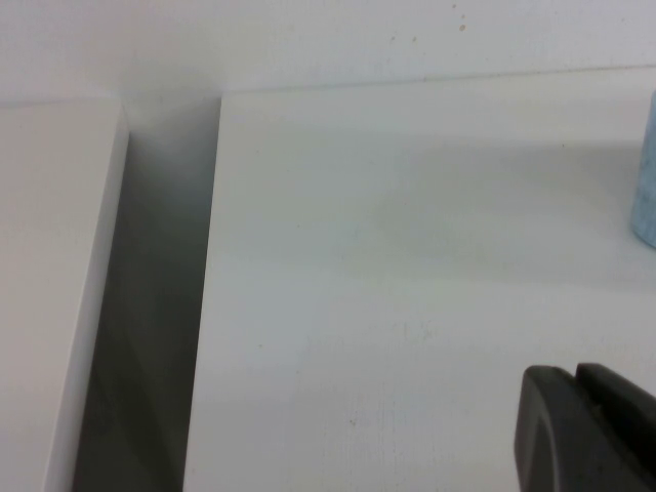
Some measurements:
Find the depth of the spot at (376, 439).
It's roughly 30 centimetres from the lens.
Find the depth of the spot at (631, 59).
It's roughly 60 centimetres from the lens.
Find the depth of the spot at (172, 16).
It's roughly 55 centimetres from the lens.
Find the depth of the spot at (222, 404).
It's roughly 32 centimetres from the lens.
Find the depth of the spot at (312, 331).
It's roughly 35 centimetres from the lens.
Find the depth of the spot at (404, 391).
It's roughly 32 centimetres from the lens.
